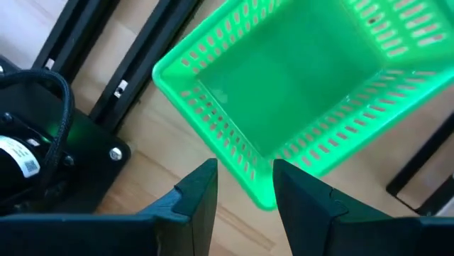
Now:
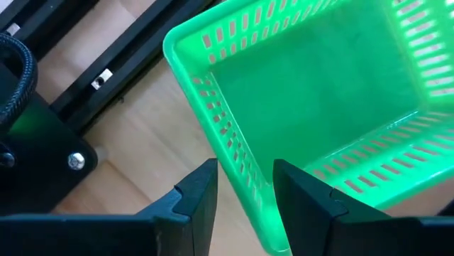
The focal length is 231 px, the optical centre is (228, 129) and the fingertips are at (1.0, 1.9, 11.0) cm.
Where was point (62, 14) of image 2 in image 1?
[81, 44]
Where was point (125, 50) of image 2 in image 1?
[134, 62]
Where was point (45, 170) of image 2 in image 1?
[95, 165]
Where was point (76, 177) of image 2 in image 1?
[118, 166]
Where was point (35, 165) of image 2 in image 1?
[88, 162]
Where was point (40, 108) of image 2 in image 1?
[83, 119]
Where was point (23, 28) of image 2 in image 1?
[57, 61]
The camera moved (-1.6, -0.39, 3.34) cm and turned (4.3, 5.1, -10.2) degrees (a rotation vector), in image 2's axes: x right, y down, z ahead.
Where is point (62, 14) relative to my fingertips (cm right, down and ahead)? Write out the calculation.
In image 1: (81, 44)
Lens distortion: small
Without the rotation = (81, 44) rotated by (-4.3, -5.1, 10.2) degrees = (72, 32)
Shift in y = 32 - 14 = 18 px
Pixels from centre = 32 - 129 = -97 px
Depth = (focal length × move down - pixels from centre × move ahead) / shift = (231 × (-0.39) - (-97) × 3.34) / 18 = (-90.09 - (-323.98)) / 18 = 233.89 / 18 = 13.0 cm
Right of the camera ≈ -9.5 cm
Down from the camera ≈ -6.6 cm
Offset = (right, down, depth) - fingertips = (-9.5, -6.6, 13.0) - (1.0, 1.9, 11.0) = (-10.5, -8.5, 2.0) cm
Would closing now pinch that exact spot? no
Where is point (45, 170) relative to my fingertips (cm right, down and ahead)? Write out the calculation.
In image 1: (95, 165)
Lens distortion: small, but the parallax is too slight for a reliable depth
Depth ≈ 13.5 cm
Right of the camera ≈ -10.9 cm
Down from the camera ≈ 2.4 cm
Offset = (right, down, depth) - fingertips = (-10.9, 2.4, 13.5) - (1.0, 1.9, 11.0) = (-11.9, 0.5, 2.5) cm
Would closing now pinch that exact spot? no
